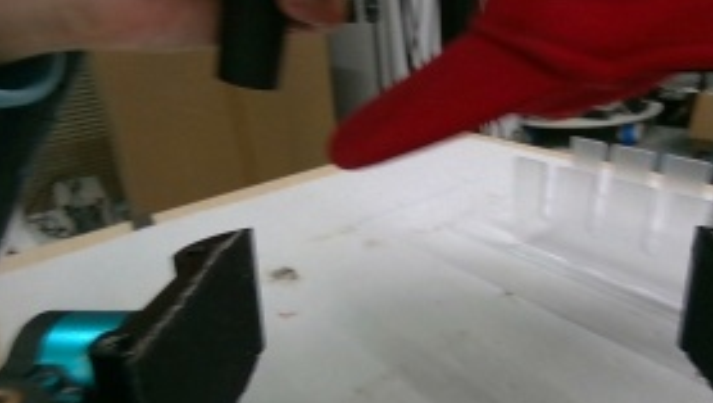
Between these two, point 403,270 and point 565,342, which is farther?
point 403,270

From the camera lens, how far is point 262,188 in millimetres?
624

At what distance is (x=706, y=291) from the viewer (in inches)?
3.55

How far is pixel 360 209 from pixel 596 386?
290 mm

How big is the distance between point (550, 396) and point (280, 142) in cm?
182.1

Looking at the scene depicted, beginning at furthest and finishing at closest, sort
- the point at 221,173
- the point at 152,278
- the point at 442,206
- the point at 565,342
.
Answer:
the point at 221,173 > the point at 442,206 > the point at 152,278 > the point at 565,342

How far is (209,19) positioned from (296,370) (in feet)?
0.581

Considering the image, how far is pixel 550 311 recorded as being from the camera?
31.3cm

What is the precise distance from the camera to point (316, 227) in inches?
18.81

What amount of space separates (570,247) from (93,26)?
0.965 feet

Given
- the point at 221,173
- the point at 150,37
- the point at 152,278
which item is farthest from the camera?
the point at 221,173

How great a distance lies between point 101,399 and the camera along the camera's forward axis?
0.220ft

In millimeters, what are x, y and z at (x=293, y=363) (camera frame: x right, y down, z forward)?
(-33, 87, 300)

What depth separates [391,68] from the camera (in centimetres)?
210.7

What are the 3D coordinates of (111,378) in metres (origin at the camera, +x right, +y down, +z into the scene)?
(-0.028, 0.021, 0.066)

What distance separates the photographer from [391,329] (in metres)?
0.318

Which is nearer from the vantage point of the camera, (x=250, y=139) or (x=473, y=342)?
(x=473, y=342)

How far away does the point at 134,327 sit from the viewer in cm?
7.2

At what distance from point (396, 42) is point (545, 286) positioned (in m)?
1.811

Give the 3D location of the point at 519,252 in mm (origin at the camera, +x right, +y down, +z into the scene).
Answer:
(117, 37, 387)

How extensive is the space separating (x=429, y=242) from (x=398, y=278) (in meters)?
0.058

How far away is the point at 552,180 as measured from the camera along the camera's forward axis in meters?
0.356

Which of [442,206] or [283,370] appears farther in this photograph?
[442,206]
